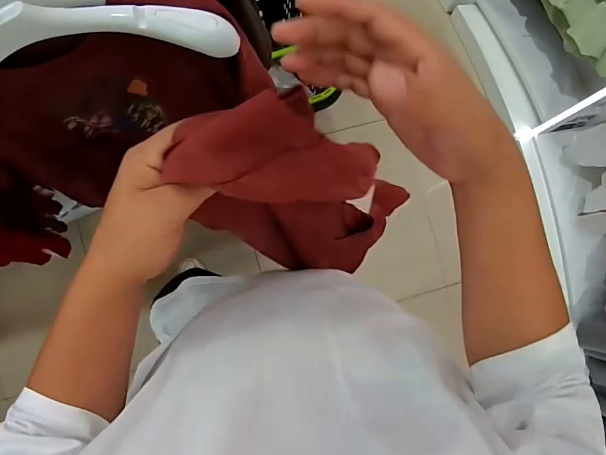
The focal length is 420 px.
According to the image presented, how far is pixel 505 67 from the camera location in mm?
1207

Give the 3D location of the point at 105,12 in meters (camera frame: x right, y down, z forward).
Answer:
(-0.162, -0.202, 0.307)

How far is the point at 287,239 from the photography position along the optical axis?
1.175 feet

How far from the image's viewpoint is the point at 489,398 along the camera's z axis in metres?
0.281

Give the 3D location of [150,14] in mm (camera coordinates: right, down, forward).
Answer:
(-125, -201, 326)

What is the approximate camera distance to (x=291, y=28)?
237 millimetres

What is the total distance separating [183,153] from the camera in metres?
0.210

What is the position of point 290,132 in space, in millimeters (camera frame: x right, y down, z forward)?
(-5, -48, 204)

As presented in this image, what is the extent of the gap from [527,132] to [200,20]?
1234 mm

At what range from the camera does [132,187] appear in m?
0.238

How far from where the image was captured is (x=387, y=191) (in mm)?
709

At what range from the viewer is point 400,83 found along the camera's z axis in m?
0.189

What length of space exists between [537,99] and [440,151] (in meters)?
1.213

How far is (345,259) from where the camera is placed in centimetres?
50.2
